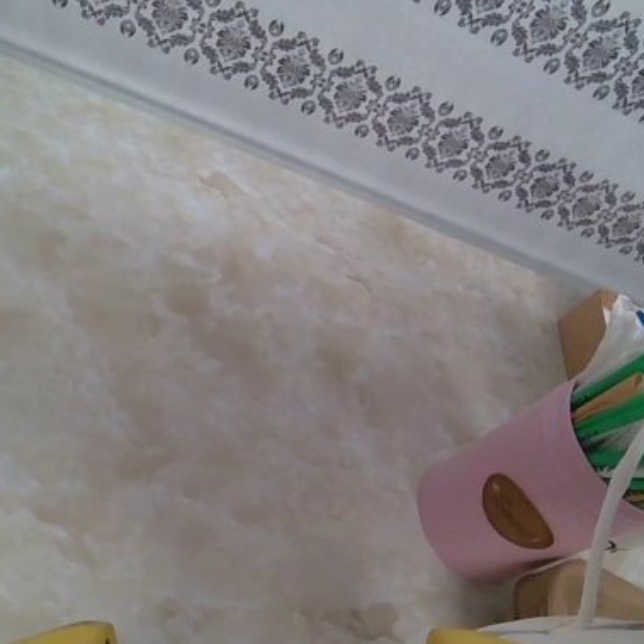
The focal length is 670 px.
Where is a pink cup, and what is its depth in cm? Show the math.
Pixel: (529, 466)
Edge pixels: (484, 436), (561, 556)
Apparent size = √((561 − 484)² + (556 − 436)²) = 143 px
Physical size ≈ 9.5 cm
Depth = focal length × physical size ÷ apparent size = 670 × 9.5 ÷ 143 = 44.5 cm
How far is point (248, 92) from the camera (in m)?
0.631
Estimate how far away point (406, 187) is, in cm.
71.6
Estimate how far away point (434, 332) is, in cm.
63.0
